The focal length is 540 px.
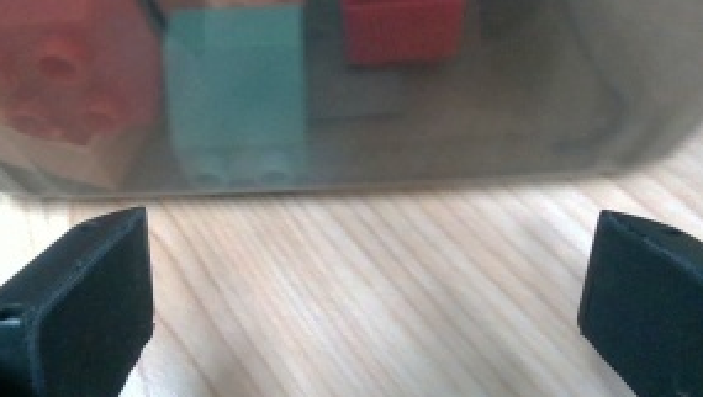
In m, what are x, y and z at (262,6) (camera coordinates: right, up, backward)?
(-0.015, 0.033, -0.091)

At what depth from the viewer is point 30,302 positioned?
0.195 feet

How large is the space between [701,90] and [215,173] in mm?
109

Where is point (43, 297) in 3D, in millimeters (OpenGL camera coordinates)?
(-37, -12, -61)

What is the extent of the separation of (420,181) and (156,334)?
2.91 inches

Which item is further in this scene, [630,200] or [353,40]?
[630,200]

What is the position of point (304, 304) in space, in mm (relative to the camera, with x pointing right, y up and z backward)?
(-11, -24, -123)

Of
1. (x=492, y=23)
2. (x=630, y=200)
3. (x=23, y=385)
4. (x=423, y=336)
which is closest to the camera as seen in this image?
(x=23, y=385)

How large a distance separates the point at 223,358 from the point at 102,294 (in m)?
0.049

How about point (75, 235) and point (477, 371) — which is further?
point (477, 371)

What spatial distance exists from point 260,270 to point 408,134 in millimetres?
47

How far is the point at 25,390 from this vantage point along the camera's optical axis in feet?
0.190

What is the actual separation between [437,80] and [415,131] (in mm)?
16

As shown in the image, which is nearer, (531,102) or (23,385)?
(23,385)

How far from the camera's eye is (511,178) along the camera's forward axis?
0.144m

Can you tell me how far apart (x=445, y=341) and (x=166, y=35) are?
0.084m

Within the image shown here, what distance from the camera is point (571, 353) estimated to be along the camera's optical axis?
0.116 meters

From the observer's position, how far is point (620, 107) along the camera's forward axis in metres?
0.121

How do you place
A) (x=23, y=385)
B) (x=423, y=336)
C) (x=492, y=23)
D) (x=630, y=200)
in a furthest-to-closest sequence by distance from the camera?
(x=630, y=200)
(x=423, y=336)
(x=492, y=23)
(x=23, y=385)

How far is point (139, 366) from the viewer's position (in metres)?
0.114

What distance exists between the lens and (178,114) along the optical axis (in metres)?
0.113

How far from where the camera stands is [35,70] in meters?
0.100

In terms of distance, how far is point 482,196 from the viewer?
14.2cm
